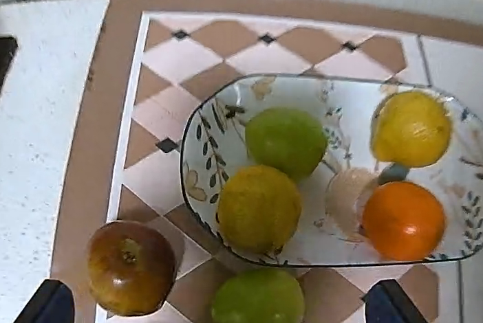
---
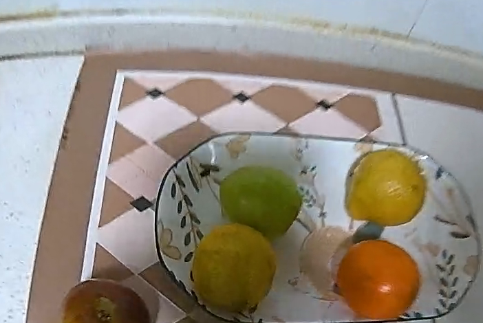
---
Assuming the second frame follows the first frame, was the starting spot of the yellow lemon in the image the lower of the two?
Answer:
No.
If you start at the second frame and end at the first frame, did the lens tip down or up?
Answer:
Down.
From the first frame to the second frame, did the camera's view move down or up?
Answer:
Up.
